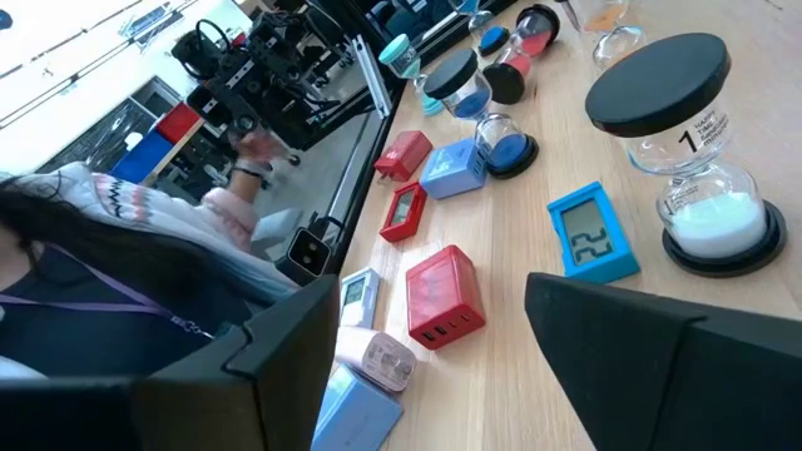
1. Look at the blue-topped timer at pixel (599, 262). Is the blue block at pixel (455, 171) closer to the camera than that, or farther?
farther
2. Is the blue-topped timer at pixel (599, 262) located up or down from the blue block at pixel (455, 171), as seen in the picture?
down
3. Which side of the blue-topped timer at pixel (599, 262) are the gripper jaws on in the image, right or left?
left
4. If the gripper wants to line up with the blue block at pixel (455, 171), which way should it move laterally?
right
